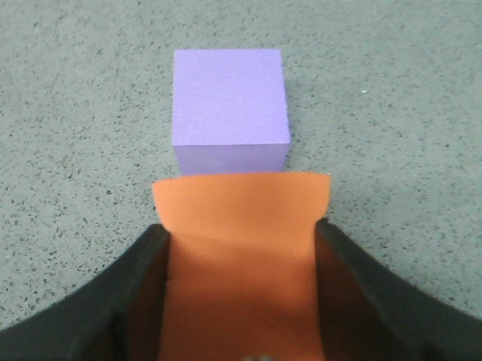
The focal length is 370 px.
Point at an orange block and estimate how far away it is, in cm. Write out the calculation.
Location: (242, 300)
Edge pixels: (169, 266), (315, 266)
Apparent size = 315 - 169 = 146 px
Actual size ≈ 4.4 cm
Depth = focal length × actual size / apparent size = 370 × 4.4 / 146 = 11.2 cm
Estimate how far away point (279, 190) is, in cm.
11.3
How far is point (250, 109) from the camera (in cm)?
19.4
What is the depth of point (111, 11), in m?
0.299
